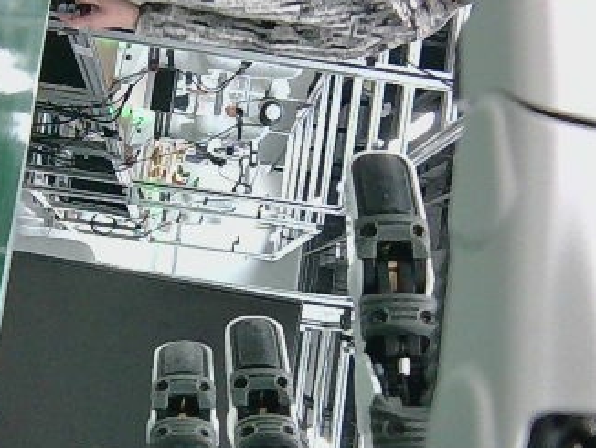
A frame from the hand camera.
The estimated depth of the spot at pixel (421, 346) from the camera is 18 centimeters.
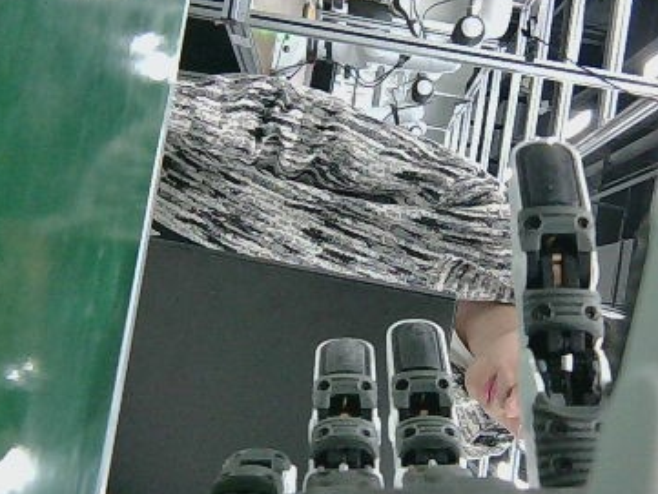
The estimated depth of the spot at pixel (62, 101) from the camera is 15 centimeters.
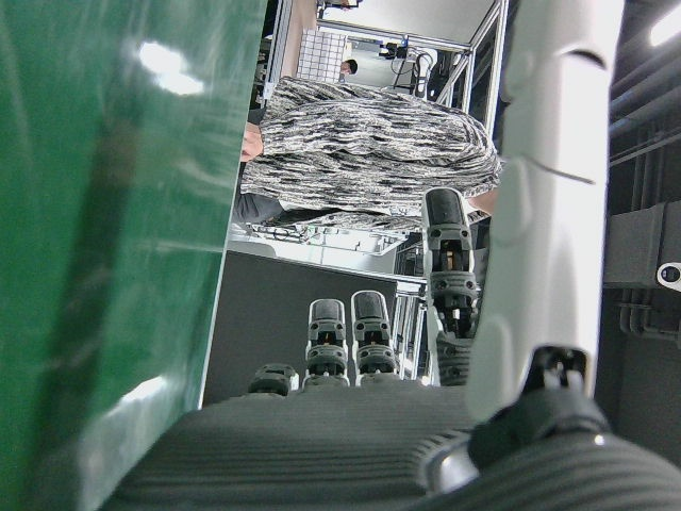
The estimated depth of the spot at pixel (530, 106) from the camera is 8 centimeters.
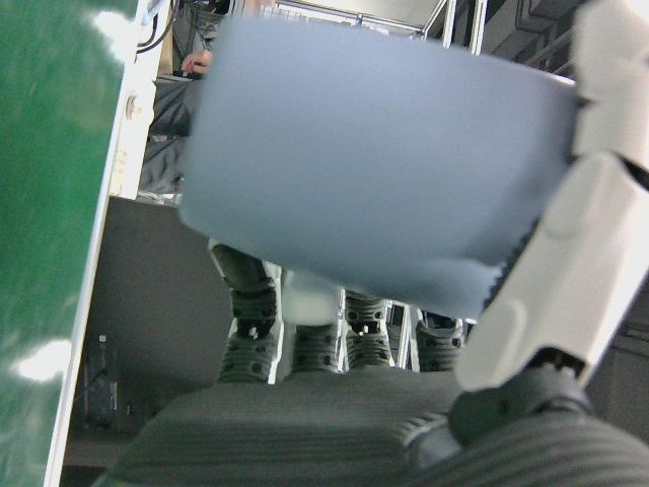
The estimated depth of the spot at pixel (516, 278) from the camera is 8 centimeters.
